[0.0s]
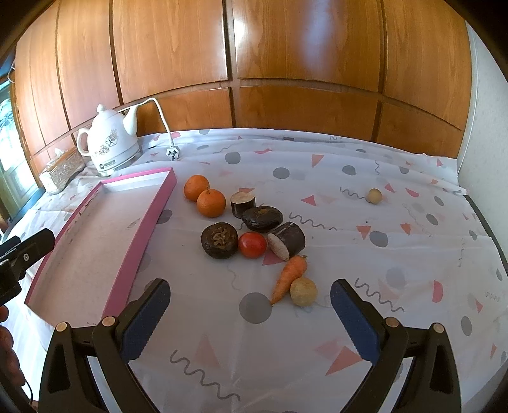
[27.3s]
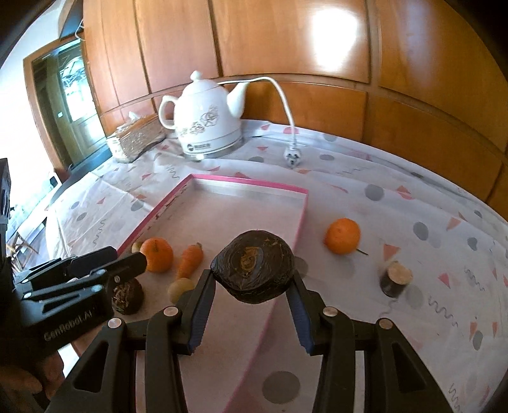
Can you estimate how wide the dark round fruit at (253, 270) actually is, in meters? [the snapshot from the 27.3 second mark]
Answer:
0.044
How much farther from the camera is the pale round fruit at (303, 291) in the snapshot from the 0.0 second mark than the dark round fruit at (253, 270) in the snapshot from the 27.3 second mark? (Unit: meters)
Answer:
0.055
